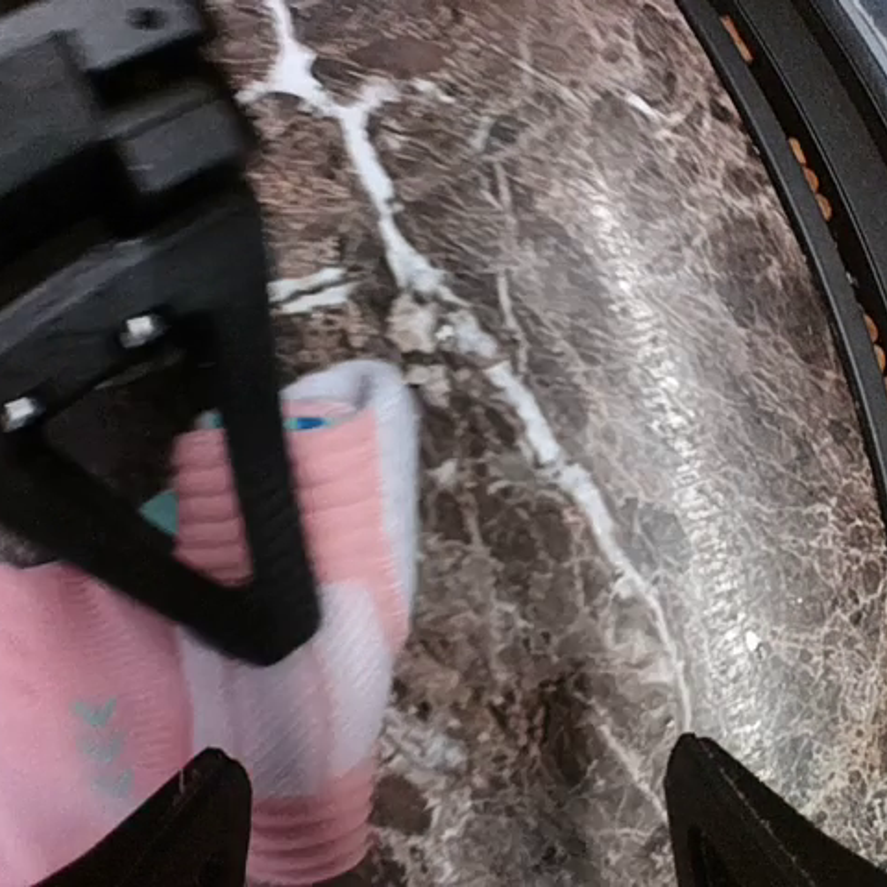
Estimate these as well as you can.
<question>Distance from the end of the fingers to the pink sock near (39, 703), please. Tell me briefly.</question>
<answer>Around 4.0 in to the pink sock near (39, 703).</answer>
